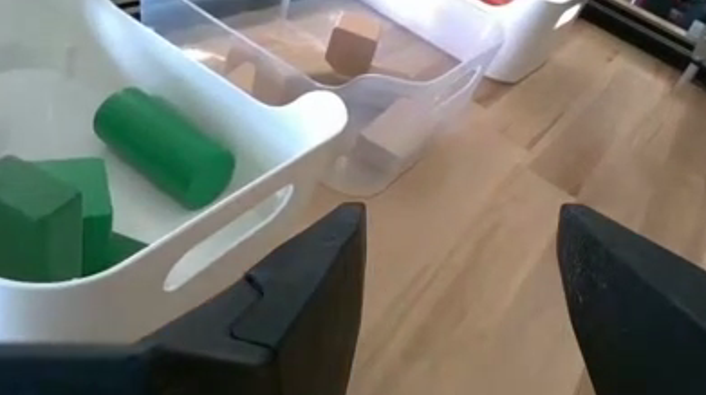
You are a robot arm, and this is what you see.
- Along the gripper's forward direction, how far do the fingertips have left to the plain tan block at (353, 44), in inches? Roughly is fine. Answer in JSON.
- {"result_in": 10}
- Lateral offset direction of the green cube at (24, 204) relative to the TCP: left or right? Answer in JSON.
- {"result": "left"}
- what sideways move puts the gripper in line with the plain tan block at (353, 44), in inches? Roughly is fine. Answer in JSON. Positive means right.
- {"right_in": -2}
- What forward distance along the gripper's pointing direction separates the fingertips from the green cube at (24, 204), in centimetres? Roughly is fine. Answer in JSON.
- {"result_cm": 4}
